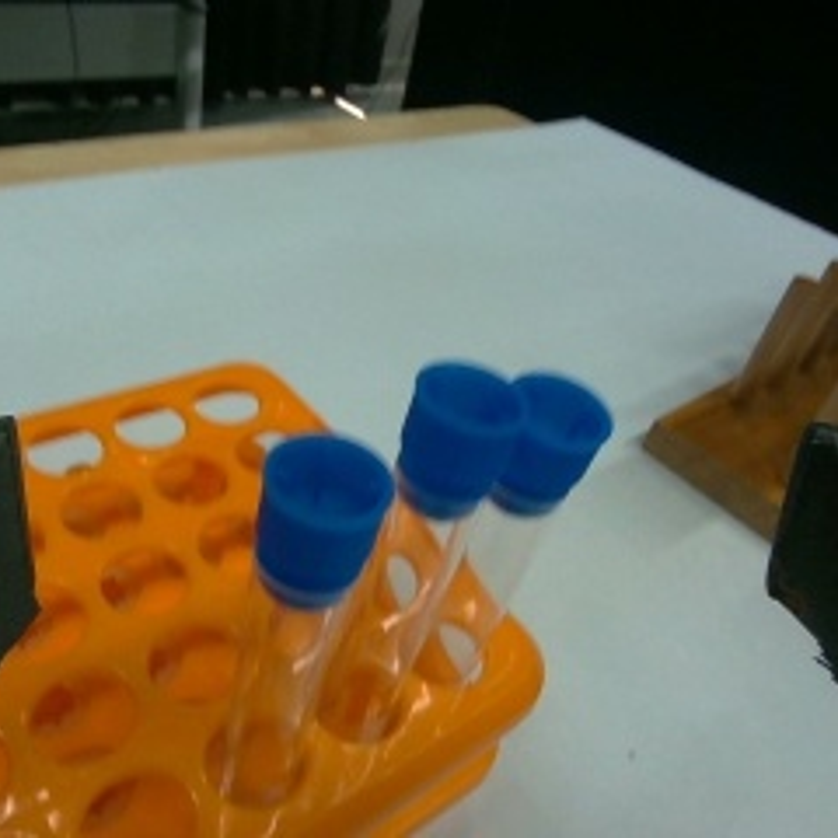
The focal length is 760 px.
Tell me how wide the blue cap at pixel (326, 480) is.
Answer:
0.6 inches
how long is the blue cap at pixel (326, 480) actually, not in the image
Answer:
0.9 inches
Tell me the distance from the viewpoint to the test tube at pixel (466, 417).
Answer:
4.2 inches
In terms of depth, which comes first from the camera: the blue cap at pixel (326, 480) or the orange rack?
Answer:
the blue cap
